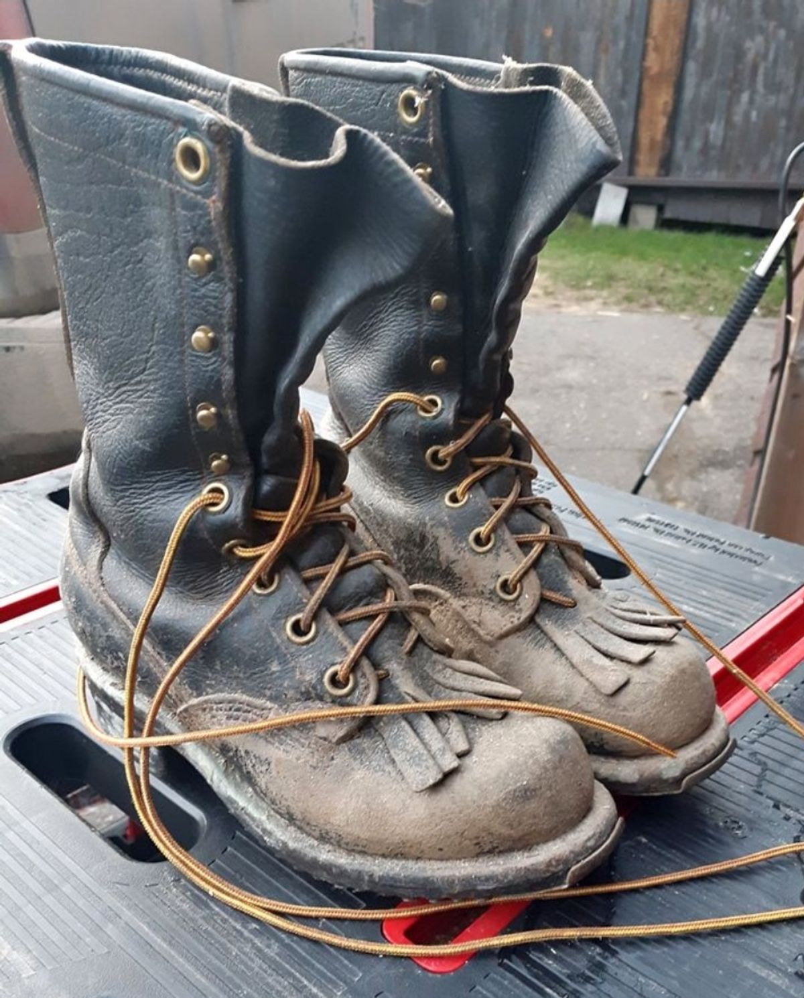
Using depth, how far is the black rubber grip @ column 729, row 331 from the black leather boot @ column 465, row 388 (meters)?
They're about 0.544 m apart.
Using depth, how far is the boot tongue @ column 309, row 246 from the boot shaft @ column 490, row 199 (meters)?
They're about 0.134 m apart.
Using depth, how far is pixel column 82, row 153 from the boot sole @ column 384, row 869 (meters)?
They're about 0.322 m apart.
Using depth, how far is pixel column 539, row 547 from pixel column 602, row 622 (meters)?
They're about 0.048 m apart.
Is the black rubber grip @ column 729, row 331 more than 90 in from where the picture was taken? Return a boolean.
false
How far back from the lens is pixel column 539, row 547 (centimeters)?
Approximately 76.7 cm.
